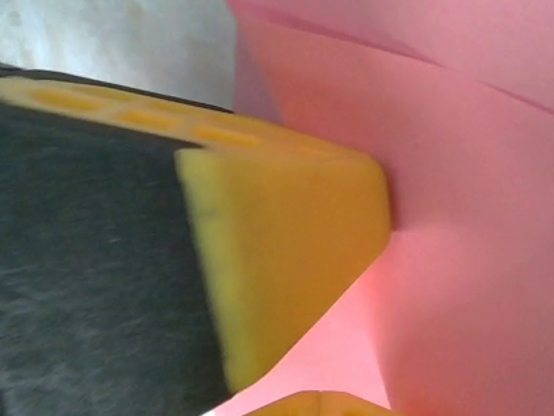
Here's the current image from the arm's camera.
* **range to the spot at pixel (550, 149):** 0.069 m
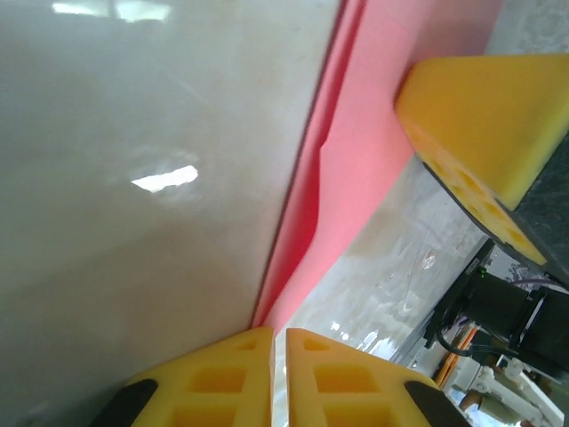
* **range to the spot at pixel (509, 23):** 0.145 m
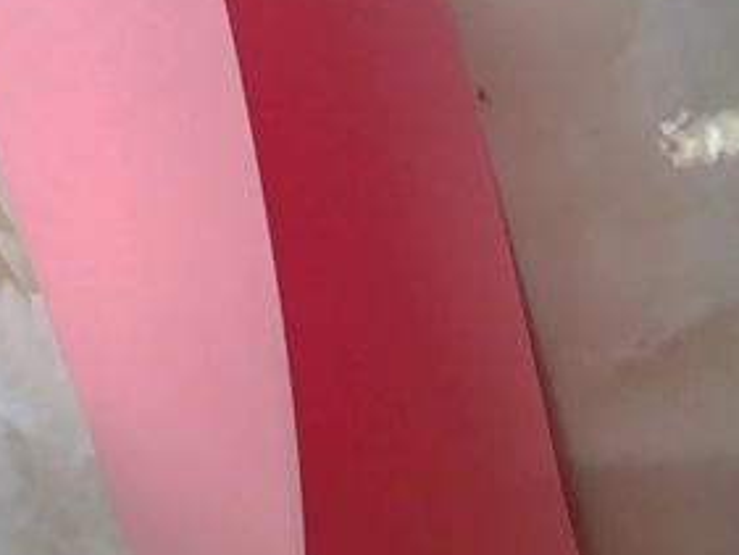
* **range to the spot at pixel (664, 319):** 0.081 m
